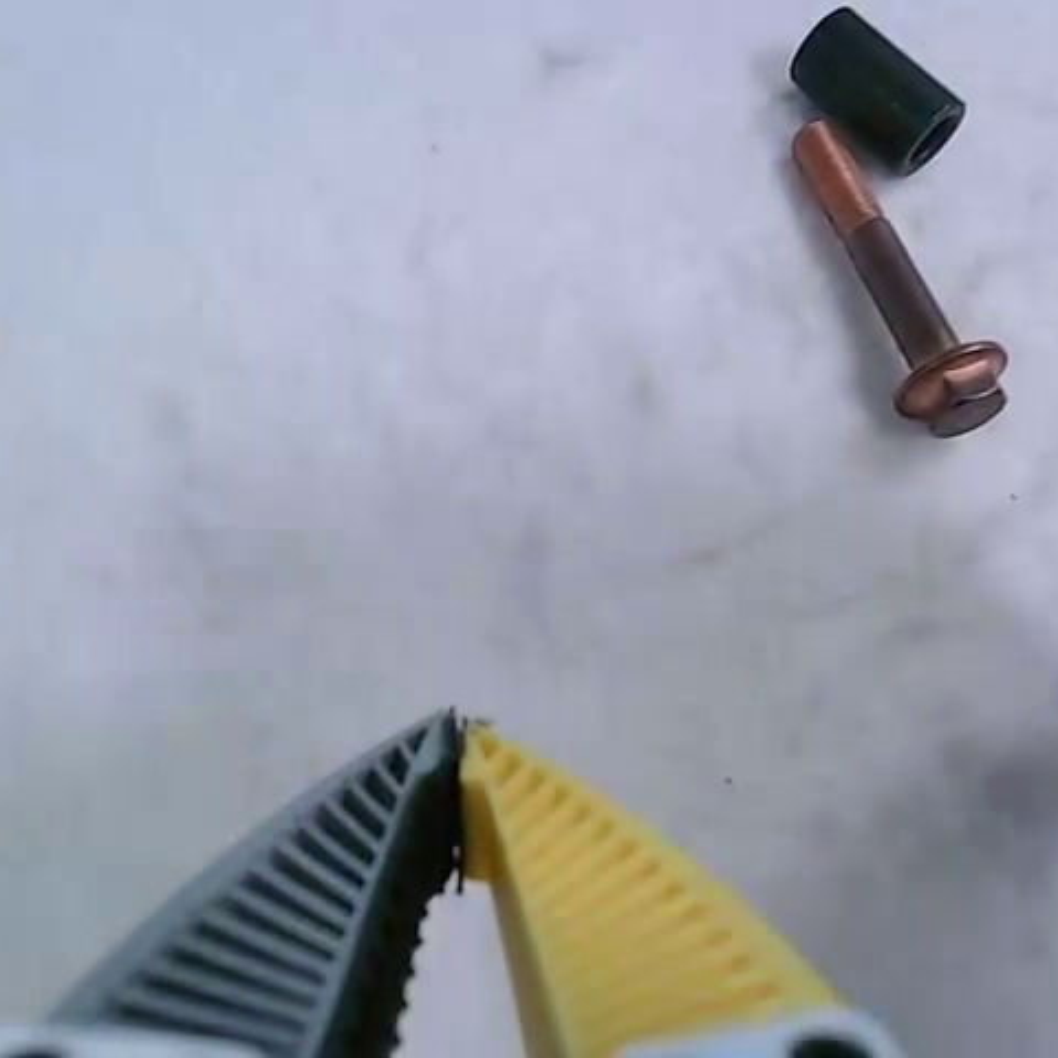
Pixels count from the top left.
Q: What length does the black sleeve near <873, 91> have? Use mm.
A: ~36 millimeters
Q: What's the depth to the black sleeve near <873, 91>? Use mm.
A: ~203 millimeters
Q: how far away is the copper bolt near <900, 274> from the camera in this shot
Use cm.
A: ~19.1 centimeters
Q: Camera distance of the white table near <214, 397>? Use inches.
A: ~7.5 inches
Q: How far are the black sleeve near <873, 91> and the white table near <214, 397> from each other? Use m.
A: ~0.146 meters
